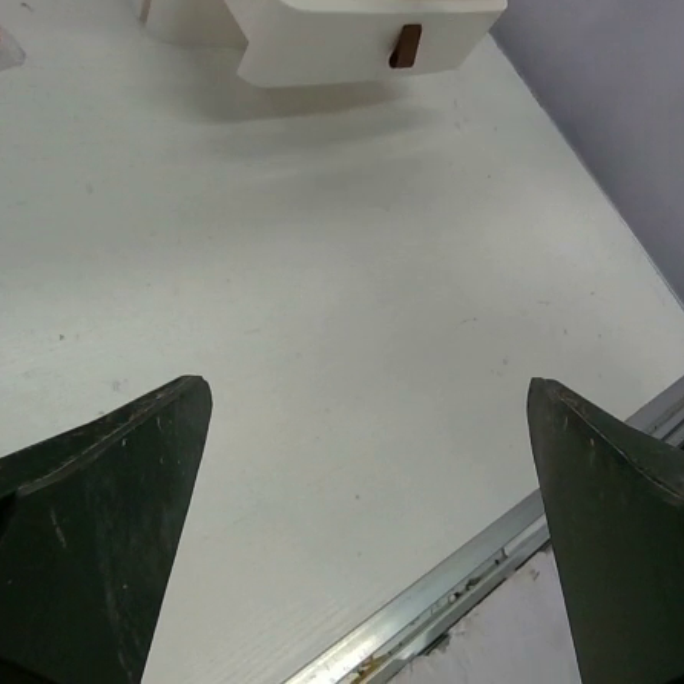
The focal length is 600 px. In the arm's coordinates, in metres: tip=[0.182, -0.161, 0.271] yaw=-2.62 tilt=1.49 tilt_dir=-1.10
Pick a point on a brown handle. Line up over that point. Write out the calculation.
Brown handle: at (407, 46)
Spot straight below the gripper: (150, 573)
Offset right in the image ~ 0.094 m
Offset up in the image ~ 0.397 m
Image right, in the arm's axes = (cos(yaw), sin(yaw)) = (cos(-2.62), sin(-2.62)) = (-0.867, -0.498)
Image up, in the arm's axes = (-sin(yaw), cos(yaw)) = (0.498, -0.867)
Move = offset right * image right + offset up * image up = 0.094 * (-0.867, -0.498) + 0.397 * (0.498, -0.867) = (0.116, -0.391) m
Target = tip + move = (0.182, -0.161) + (0.116, -0.391) = (0.298, -0.552) m
Distance to move = sqrt(0.116**2 + (-0.391)**2) = 0.408 m
Lined up already (within 0.02 m)? 0.408 >= 0.02, so no
